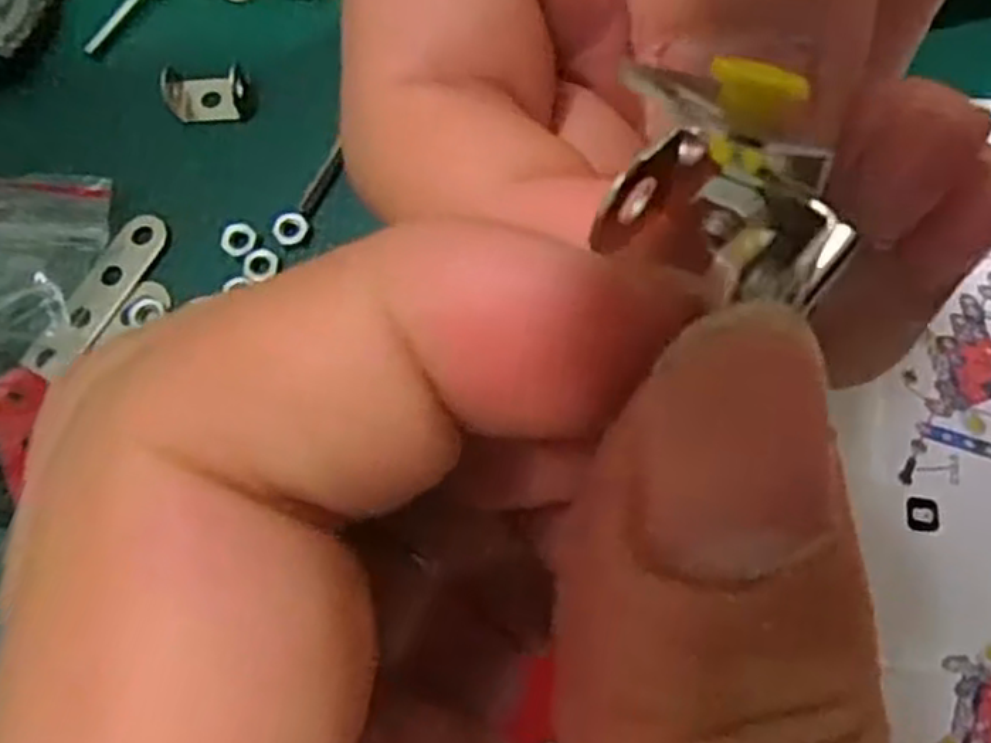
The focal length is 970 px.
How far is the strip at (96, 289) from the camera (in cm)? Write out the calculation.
Edges: (165, 224), (47, 381)
Real size ≈ 3.9 cm
Apparent size = √((165 - 47)² + (381 - 224)²) = 196 px
Depth = focal length · real size / apparent size = 970 · 3.9 / 196 = 19.3 cm
